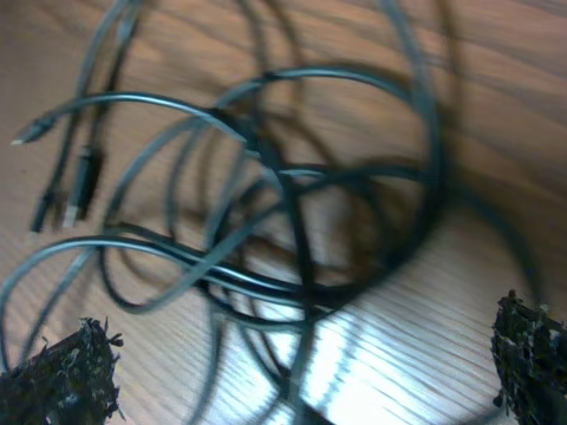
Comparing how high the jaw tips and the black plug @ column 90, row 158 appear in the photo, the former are lower.
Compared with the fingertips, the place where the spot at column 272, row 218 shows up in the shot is higher.
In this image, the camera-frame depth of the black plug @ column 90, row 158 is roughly 21.1 cm.
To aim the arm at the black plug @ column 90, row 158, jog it 11.2 cm to the left and 1.0 cm up.
